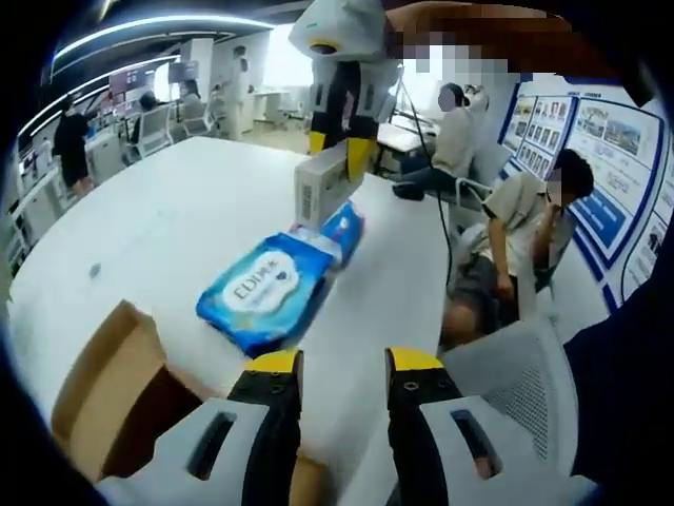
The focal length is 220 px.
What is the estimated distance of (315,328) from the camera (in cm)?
27.0

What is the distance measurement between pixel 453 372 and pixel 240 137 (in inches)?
152.03

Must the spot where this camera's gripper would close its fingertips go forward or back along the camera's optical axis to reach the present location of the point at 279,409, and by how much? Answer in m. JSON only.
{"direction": "back", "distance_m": 0.069}

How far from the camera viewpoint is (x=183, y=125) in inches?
80.98

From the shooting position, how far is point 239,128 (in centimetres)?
288.3

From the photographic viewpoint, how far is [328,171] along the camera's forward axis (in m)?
0.18

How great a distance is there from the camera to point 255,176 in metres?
0.54

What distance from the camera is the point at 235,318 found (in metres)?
0.22

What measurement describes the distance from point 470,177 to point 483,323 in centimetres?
123.1

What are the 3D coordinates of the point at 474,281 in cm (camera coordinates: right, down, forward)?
(47.1, 11.4, 71.1)

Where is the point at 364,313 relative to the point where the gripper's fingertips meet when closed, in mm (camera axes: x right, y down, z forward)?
(29, 36, 174)

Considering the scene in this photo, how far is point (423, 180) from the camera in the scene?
4.642 ft

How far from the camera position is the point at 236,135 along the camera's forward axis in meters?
2.86

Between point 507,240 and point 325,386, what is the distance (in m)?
0.95

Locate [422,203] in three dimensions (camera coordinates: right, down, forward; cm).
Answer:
(21.2, -12.8, 57.5)

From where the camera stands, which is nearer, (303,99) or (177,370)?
(177,370)

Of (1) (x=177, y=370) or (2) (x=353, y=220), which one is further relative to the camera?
(2) (x=353, y=220)

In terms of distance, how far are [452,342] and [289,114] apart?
15.254 ft

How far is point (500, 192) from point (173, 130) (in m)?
3.36

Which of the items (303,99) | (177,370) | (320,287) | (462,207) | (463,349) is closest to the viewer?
(177,370)

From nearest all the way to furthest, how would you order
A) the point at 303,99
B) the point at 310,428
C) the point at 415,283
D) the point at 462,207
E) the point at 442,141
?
the point at 310,428
the point at 415,283
the point at 442,141
the point at 462,207
the point at 303,99

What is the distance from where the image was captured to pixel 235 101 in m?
2.46

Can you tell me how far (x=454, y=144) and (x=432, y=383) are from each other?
60.26 inches

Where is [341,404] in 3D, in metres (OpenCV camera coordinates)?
(-0.004, 0.169, 0.203)

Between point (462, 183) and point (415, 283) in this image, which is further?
point (462, 183)

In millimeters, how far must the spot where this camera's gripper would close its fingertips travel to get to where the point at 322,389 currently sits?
139

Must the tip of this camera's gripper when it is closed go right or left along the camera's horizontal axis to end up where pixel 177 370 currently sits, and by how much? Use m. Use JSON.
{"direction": "left", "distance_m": 0.132}
